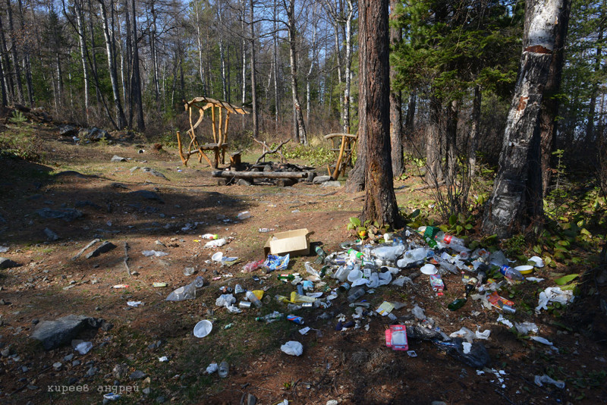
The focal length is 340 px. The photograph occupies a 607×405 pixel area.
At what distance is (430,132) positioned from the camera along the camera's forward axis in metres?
7.62

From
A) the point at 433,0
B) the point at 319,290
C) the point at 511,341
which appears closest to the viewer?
the point at 511,341

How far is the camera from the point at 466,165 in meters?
4.95

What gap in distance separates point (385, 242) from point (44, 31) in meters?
30.4

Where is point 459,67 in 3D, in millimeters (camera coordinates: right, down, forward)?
(3476, -3020, 7562)

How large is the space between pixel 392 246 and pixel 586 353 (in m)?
1.98

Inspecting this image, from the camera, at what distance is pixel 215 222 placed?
21.7 ft

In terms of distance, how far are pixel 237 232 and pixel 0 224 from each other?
3.83m

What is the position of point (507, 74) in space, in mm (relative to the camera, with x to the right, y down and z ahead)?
(4032, -2521, 6688)

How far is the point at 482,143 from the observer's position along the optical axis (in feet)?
34.7

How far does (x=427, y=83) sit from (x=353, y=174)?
101 inches

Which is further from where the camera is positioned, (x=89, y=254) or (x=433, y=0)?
(x=433, y=0)

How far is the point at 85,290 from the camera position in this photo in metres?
3.86

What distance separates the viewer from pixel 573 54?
12.0 metres

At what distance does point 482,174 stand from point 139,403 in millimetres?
8371

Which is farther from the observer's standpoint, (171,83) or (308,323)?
(171,83)

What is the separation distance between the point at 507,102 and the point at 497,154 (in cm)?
222

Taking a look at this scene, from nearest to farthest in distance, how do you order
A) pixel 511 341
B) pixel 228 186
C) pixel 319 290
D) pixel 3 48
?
pixel 511 341 → pixel 319 290 → pixel 228 186 → pixel 3 48

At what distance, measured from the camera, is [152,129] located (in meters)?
20.4

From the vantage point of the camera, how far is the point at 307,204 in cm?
755

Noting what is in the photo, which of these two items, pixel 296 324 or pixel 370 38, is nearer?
pixel 296 324

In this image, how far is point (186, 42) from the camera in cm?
3422

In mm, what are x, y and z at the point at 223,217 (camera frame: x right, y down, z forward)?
(-1648, 305, 6984)
